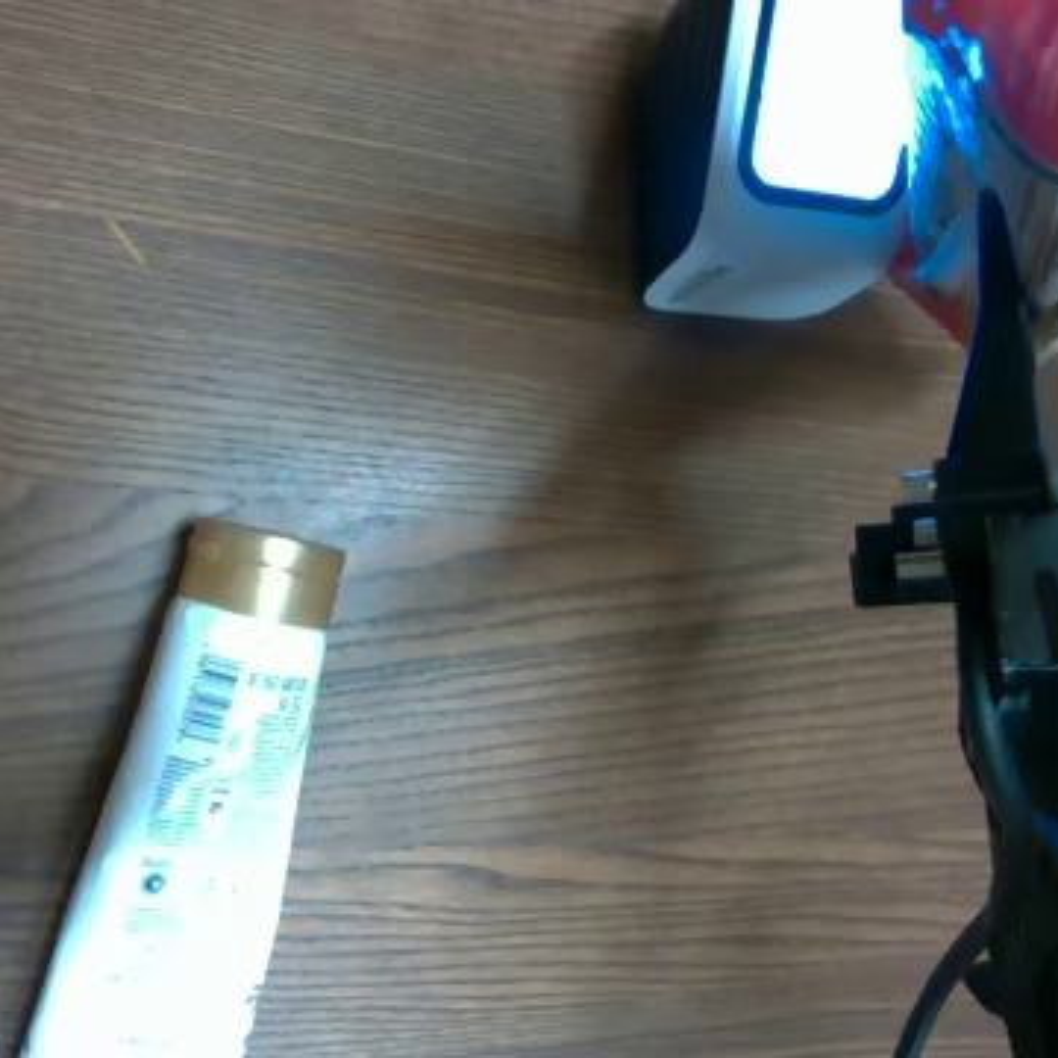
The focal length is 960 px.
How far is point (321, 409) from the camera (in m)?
0.34
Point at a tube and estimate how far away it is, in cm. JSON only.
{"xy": [168, 924], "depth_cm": 28.5}
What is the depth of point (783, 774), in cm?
39.8
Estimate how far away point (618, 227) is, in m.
0.39
